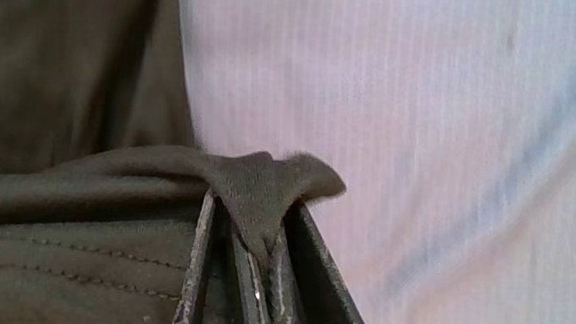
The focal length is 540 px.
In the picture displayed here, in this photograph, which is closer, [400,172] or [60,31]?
[60,31]

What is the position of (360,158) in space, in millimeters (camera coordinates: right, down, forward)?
(40, -2, 321)

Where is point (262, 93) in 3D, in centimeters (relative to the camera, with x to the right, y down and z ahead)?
(-1.5, -3.9, 30.8)

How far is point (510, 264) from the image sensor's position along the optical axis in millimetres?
335

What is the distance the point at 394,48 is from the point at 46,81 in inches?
7.37

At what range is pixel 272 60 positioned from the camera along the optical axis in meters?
0.307

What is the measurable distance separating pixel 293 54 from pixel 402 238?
0.409 feet

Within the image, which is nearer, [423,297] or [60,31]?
[60,31]

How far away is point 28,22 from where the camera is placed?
0.250 m

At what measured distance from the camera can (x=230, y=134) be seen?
1.016 ft

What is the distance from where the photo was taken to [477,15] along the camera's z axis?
1.034 ft

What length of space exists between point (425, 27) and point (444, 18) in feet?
0.035

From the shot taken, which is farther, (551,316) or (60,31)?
(551,316)

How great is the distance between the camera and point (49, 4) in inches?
9.90

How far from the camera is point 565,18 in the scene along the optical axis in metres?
0.320

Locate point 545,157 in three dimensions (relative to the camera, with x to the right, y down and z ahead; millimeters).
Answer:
(143, -2, 327)

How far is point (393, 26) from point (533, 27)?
7.6 centimetres

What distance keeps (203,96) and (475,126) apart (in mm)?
154

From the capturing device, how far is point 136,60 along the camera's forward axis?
27.4cm

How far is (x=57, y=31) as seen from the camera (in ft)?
0.830

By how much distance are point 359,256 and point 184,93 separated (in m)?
0.141
